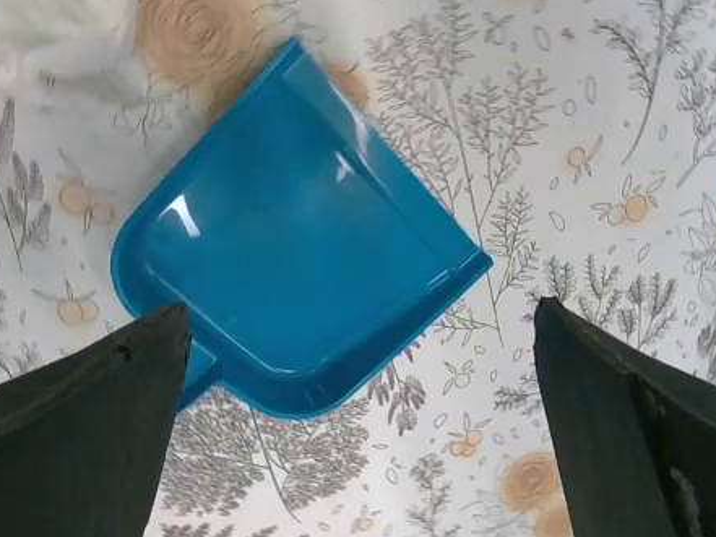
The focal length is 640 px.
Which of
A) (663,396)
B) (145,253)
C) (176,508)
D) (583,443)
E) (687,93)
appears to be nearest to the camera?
(663,396)

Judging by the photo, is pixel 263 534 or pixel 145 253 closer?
pixel 145 253

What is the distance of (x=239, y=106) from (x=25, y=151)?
3.06 inches

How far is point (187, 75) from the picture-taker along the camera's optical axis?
22.6 cm

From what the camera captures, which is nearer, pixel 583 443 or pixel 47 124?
pixel 583 443

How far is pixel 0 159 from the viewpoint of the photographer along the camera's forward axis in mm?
225

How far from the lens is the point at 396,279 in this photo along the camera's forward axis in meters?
0.276

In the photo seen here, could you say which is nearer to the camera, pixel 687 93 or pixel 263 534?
pixel 687 93

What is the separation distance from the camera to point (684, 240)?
30.1cm

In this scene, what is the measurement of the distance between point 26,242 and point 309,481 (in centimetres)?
16.9

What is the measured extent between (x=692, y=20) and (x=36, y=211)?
27.1 cm

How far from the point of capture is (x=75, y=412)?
0.094 m

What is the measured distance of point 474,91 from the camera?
250 millimetres

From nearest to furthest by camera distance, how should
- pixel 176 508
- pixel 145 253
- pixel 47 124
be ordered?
pixel 47 124
pixel 145 253
pixel 176 508

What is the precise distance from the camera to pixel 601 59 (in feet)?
0.834

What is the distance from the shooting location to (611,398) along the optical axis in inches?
4.10

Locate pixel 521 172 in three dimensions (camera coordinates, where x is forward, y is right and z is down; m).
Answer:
(0.269, 0.070, -0.041)

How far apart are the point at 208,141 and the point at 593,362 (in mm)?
165

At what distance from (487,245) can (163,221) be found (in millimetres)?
137

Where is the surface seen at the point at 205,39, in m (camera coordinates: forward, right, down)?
(0.222, -0.054, -0.081)

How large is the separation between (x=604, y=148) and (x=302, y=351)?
0.518ft

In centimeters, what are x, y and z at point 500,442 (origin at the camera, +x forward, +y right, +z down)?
(33.0, 7.3, 8.9)

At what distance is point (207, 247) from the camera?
0.253 meters
